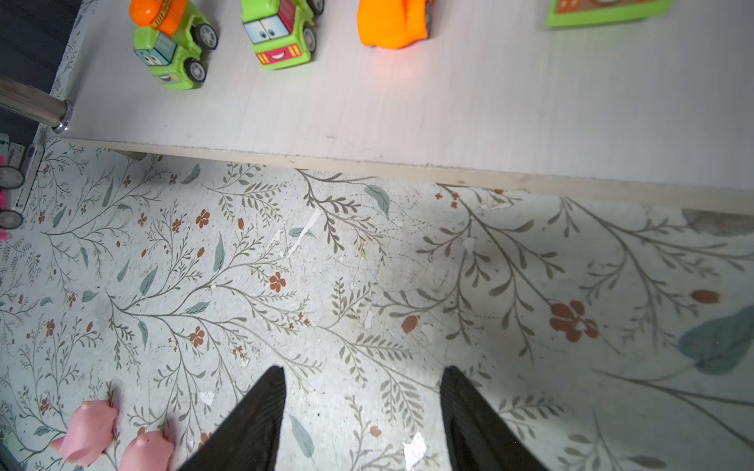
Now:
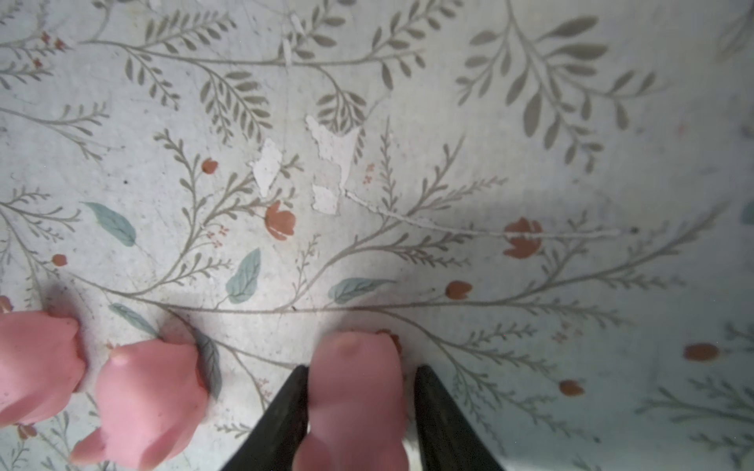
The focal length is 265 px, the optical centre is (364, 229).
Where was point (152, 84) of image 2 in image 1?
[353, 366]
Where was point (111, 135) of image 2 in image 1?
[319, 382]
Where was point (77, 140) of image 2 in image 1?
[297, 375]
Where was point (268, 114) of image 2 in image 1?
[421, 418]
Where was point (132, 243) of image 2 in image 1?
[309, 456]
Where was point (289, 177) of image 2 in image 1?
[428, 465]
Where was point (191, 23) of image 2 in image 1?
[385, 344]
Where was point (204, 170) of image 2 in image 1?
[371, 432]
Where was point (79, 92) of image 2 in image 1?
[308, 350]
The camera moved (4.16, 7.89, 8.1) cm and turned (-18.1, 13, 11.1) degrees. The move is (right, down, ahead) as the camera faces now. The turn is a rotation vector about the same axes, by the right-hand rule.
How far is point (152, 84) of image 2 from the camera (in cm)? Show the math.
In image 1: (353, 366)
Lens distortion: small, but non-square pixels can throw off triangulation
Depth: about 9.7 cm
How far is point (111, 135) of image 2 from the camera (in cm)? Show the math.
In image 1: (319, 382)
Lens distortion: small, but non-square pixels can throw off triangulation
Depth: about 10.3 cm
